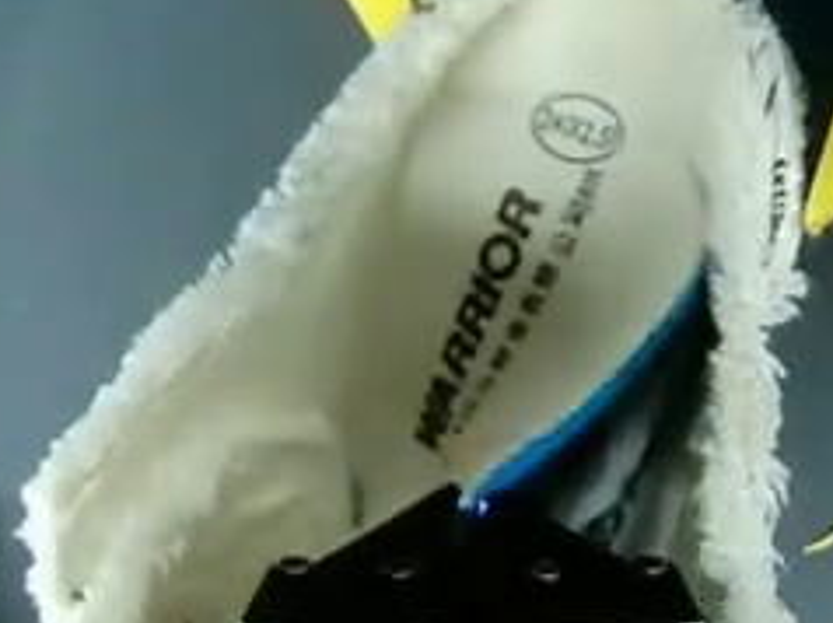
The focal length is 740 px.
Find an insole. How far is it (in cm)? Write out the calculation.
Pixel: (537, 225)
Edges: (373, 221), (703, 262)
Apparent size = √((703 - 373)² + (262 - 221)²) = 333 px
True size ≈ 5.0 cm
Distance from the camera = focal length × true size / apparent size = 740 × 5.0 / 333 = 11.1 cm
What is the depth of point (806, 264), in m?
0.14
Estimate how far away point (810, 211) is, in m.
0.12
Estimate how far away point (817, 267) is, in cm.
13.6
